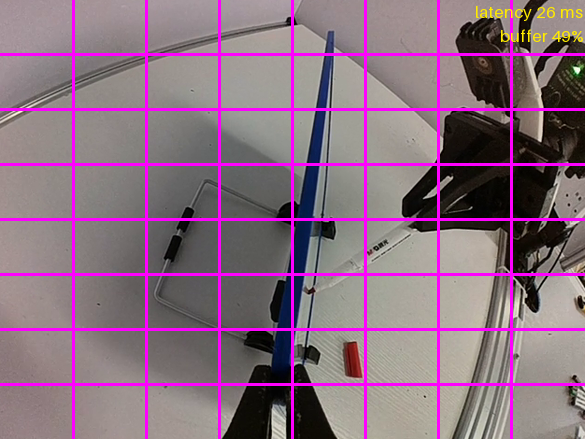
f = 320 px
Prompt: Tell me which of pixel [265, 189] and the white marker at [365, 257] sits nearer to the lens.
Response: the white marker at [365, 257]

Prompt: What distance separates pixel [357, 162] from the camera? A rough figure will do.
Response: 0.51 m

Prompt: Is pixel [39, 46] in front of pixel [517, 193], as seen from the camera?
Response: nope

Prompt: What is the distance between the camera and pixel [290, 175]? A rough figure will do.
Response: 0.43 m

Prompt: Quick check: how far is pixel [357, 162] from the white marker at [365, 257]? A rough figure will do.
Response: 0.34 m

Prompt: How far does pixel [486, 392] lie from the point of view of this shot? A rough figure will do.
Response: 0.37 m

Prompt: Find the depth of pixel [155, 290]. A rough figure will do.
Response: 0.28 m

